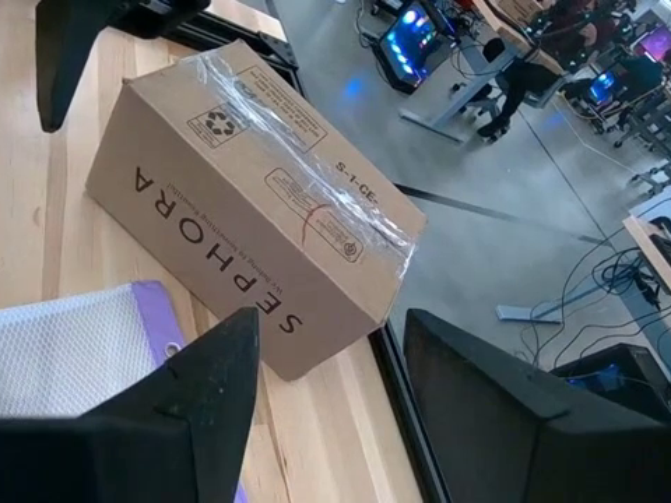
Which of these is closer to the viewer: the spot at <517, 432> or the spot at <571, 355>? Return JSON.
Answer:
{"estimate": "spot at <517, 432>"}
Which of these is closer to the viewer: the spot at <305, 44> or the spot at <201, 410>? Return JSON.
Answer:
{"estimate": "spot at <201, 410>"}
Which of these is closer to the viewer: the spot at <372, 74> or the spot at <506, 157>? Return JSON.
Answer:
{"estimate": "spot at <372, 74>"}
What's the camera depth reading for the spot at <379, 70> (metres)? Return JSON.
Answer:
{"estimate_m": 3.57}
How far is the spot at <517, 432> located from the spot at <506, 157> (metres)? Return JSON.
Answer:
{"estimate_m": 4.51}
